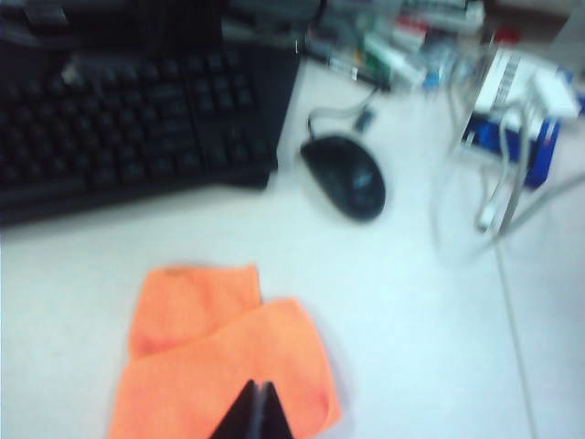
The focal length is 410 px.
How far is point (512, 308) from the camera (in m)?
0.377
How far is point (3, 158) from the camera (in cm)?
35.8
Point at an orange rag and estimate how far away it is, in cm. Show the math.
Position in the image: (204, 337)
Endpoints: (131, 352), (324, 352)
Span in the image = 324 - 131 = 193 px
Actual span ~ 14.8 cm
Distance = focal length * actual span / span in the image = 410 * 14.8 / 193 = 31.4 cm
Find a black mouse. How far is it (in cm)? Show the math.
Position in the image: (345, 171)
Endpoints: (321, 137), (377, 214)
Span in the image = sqrt((377 - 321)**2 + (214 - 137)**2) = 95 px
Actual span ~ 9.9 cm
Distance = focal length * actual span / span in the image = 410 * 9.9 / 95 = 42.7 cm
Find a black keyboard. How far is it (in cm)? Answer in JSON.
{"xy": [129, 132], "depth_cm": 38.0}
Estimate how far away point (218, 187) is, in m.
0.414
